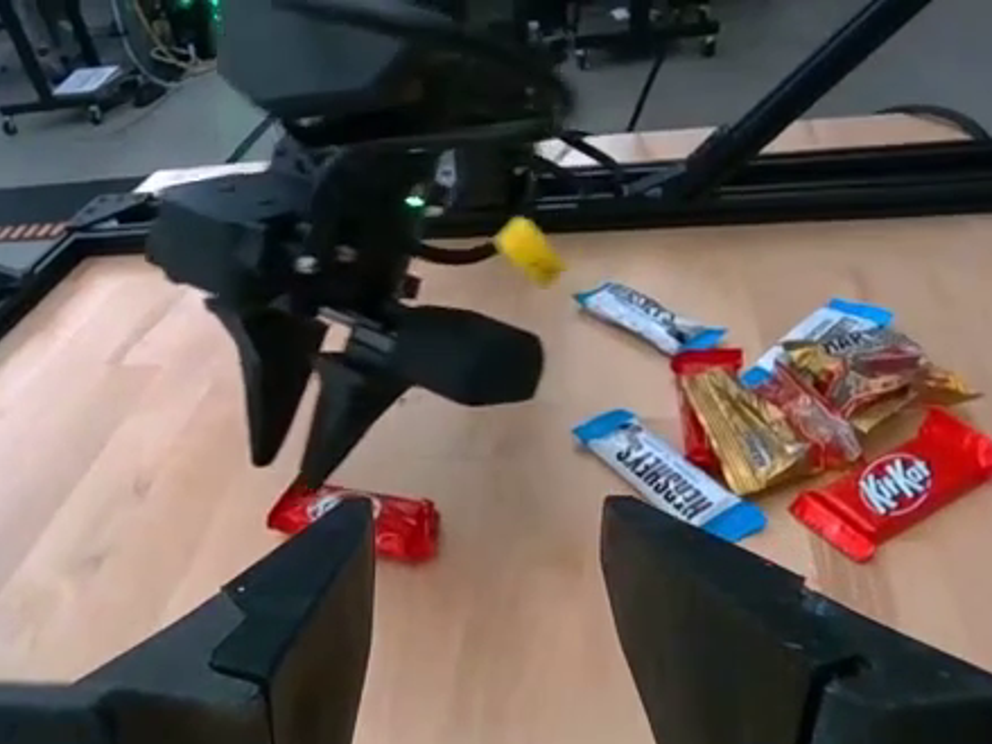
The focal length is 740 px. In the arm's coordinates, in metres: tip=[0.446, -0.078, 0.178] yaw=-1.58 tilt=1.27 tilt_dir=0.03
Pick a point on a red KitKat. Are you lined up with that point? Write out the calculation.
Red KitKat: pixel (900, 480)
Spot straight below the gripper: below the picture
Error right in the picture ≈ 0.178 m
Error up in the picture ≈ 0.158 m
Picture right, in the arm's axes = (cos(yaw), sin(yaw)) = (cos(-1.58), sin(-1.58)) = (-0.009, -1.000)
Picture up, in the arm's axes = (-sin(yaw), cos(yaw)) = (1.000, -0.009)
Move = error right × picture right + error up × picture up = 0.178 × (-0.009, -1.000) + 0.158 × (1.000, -0.009) = (0.156, -0.179) m
Goal = tip + move = (0.446, -0.078) + (0.156, -0.179) = (0.602, -0.257) m
Length of the move = √(0.156² + (-0.179)²) = 0.237 m
Lined up (within 0.02 m)? 0.237 ≥ 0.02, so no
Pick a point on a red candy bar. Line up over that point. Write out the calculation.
Red candy bar: pixel (405, 530)
Spot straight below the gripper: below the picture
Error right in the picture ≈ -0.039 m
Error up in the picture ≈ 0.159 m
Picture right, in the arm's axes = (cos(yaw), sin(yaw)) = (cos(-1.58), sin(-1.58)) = (-0.009, -1.000)
Picture up, in the arm's axes = (-sin(yaw), cos(yaw)) = (1.000, -0.009)
Move = error right × picture right + error up × picture up = -0.039 × (-0.009, -1.000) + 0.159 × (1.000, -0.009) = (0.159, 0.038) m
Goal = tip + move = (0.446, -0.078) + (0.159, 0.038) = (0.605, -0.040) m
Length of the move = √(0.159² + 0.038²) = 0.163 m
Lined up already (within 0.02 m)? 0.163 ≥ 0.02, so no
